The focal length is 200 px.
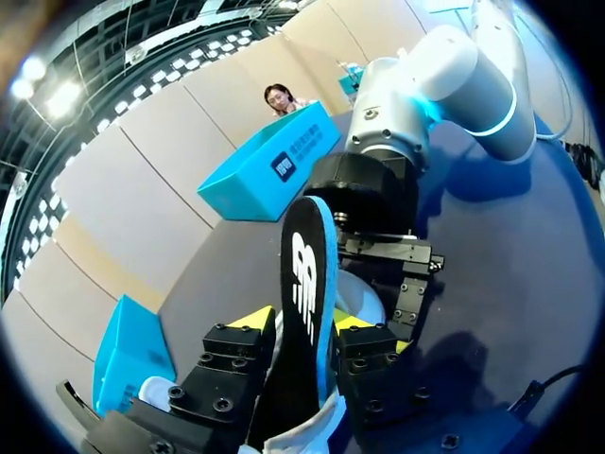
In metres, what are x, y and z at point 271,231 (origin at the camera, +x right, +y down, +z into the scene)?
(-0.062, -0.001, 0.420)

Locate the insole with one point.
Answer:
(304, 256)

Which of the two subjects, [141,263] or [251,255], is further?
[141,263]

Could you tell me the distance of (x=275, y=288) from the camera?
0.300 m

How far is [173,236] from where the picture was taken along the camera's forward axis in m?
1.517

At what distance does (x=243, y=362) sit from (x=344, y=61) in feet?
8.466

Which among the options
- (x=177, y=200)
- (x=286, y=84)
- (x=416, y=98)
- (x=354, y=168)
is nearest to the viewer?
(x=354, y=168)

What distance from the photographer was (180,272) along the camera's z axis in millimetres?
1567

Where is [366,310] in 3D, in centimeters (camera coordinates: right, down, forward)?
(4.3, 5.2, 11.9)

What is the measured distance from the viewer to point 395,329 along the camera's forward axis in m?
0.122

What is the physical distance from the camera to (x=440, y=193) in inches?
9.26

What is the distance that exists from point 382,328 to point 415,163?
0.161 m

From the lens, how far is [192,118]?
1524 millimetres

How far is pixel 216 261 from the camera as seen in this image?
47.8 centimetres

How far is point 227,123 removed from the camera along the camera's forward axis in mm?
1818

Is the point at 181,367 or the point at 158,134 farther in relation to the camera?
the point at 158,134

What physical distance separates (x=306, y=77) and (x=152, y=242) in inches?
102.35

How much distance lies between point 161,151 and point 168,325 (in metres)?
1.611
